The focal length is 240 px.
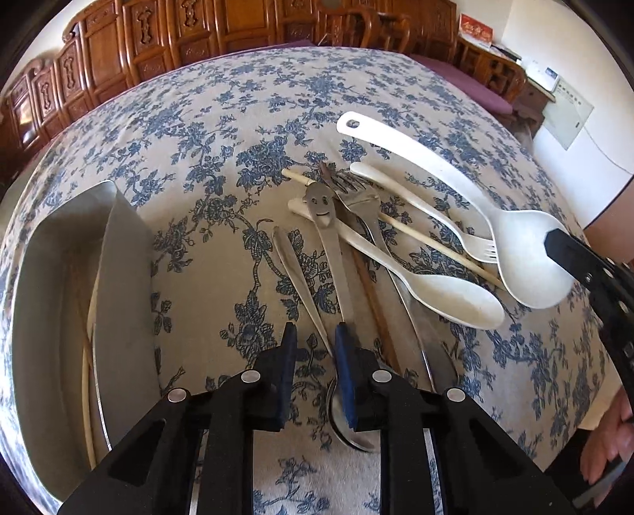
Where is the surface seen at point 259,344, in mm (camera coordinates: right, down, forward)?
(-31, 41, 128)

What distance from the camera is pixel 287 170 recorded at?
0.561ft

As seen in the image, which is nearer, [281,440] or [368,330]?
[281,440]

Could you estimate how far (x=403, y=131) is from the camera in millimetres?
227

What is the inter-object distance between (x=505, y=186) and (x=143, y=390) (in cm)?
36.4

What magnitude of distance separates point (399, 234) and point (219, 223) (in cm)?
12.7

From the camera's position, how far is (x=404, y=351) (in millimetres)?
129

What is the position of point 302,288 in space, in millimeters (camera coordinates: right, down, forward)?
(-8, 11, 144)

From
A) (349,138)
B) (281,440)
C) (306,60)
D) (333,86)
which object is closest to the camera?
(281,440)

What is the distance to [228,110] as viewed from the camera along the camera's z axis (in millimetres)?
237

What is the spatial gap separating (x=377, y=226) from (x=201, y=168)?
0.522 ft

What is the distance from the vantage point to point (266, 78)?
28.8 centimetres

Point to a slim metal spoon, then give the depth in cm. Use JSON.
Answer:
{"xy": [305, 293], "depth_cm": 14.2}

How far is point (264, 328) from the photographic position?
13.2 cm

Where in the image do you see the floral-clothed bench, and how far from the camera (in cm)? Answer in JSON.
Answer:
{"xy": [222, 131], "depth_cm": 21.5}

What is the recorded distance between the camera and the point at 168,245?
153 millimetres

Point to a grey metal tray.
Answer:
(43, 277)

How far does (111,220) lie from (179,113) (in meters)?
0.243

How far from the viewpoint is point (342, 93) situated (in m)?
0.264

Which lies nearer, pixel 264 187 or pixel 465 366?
pixel 465 366
